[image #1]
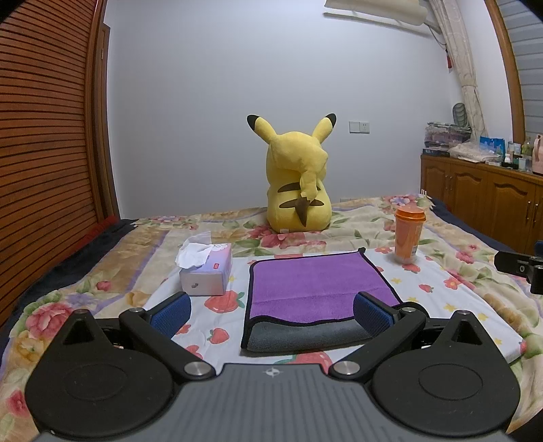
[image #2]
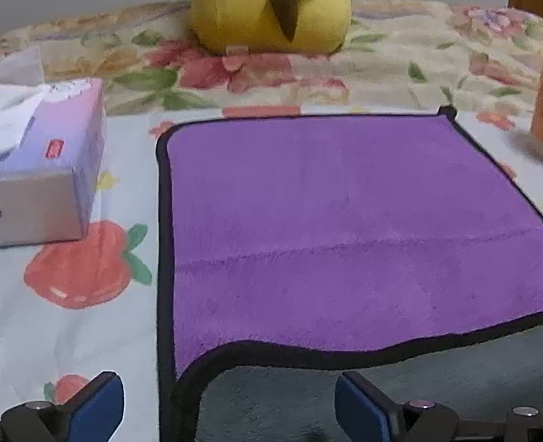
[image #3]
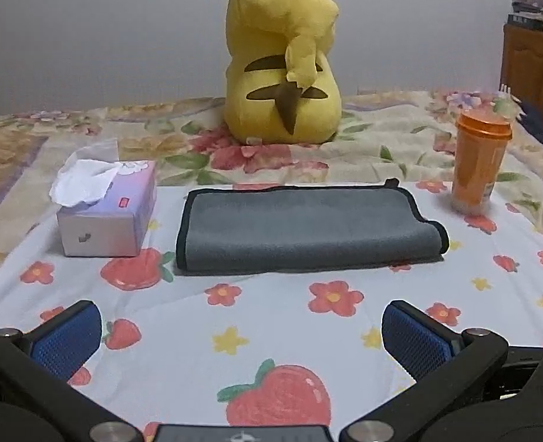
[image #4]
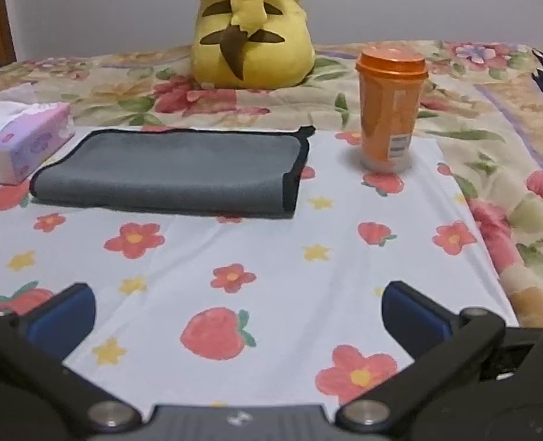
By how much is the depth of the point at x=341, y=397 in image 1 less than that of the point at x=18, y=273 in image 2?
0.212 metres
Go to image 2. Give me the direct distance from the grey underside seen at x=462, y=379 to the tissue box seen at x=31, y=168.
~0.259 metres
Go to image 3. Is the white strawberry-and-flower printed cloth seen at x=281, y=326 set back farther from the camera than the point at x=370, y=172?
no
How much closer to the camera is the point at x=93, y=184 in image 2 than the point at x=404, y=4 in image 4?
1.248 metres
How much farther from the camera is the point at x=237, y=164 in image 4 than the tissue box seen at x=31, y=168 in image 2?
0.236 metres
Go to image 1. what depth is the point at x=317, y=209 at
~0.858 metres
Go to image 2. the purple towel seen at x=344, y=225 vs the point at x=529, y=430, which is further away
the purple towel seen at x=344, y=225
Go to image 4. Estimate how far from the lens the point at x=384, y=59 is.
~0.423 metres
